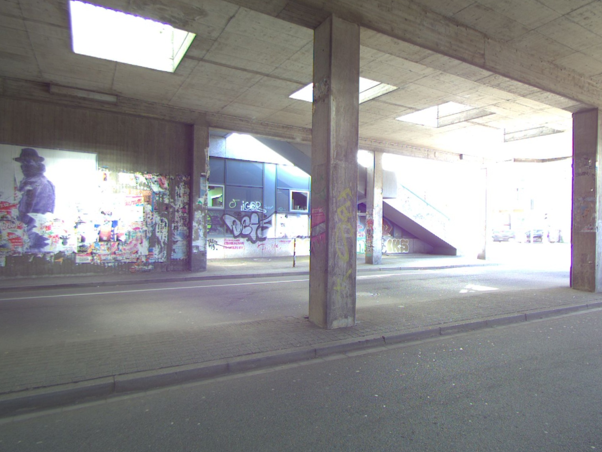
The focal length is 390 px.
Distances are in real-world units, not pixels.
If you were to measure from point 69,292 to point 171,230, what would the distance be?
397 cm

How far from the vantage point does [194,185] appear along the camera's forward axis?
41.0 feet

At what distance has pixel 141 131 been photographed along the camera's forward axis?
12.0 m

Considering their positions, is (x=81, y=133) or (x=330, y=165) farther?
(x=81, y=133)

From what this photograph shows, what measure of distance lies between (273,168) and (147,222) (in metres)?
6.96

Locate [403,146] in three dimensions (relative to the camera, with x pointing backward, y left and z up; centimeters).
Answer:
(-1650, -441, 329)

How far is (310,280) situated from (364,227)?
10979mm

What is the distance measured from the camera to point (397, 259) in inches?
663

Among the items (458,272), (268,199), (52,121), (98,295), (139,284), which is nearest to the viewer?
(98,295)

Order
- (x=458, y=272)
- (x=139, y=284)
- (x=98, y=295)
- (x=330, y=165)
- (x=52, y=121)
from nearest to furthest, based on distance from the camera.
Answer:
1. (x=330, y=165)
2. (x=98, y=295)
3. (x=139, y=284)
4. (x=52, y=121)
5. (x=458, y=272)

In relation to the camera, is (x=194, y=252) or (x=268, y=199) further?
(x=268, y=199)

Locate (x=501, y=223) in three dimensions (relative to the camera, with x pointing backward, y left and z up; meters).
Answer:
(-53.58, -28.25, 0.31)

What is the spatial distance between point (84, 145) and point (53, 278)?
355 cm

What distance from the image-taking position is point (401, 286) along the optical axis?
30.7 feet

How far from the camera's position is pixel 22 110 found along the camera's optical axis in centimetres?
1064

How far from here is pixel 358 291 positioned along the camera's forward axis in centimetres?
870

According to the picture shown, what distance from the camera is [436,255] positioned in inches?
733

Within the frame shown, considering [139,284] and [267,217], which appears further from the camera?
[267,217]

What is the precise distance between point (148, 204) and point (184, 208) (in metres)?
1.05

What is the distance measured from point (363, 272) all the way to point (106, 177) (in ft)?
26.5

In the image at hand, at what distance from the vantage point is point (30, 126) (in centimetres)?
1077

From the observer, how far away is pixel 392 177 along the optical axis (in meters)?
17.0

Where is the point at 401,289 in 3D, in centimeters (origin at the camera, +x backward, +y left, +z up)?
(-884, -232, -141)
